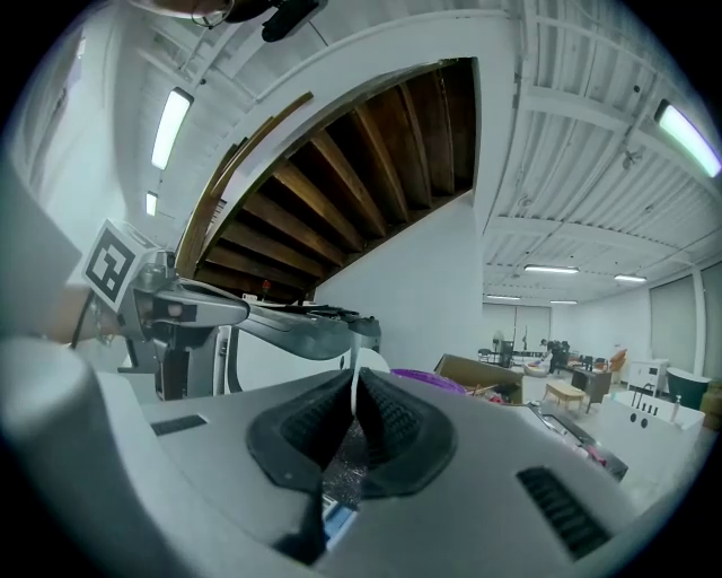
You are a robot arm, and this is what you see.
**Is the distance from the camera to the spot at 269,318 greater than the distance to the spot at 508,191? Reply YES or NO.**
NO

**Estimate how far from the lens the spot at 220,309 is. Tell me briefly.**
14.6 centimeters.

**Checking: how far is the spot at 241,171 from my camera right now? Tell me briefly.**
105.6 centimeters.

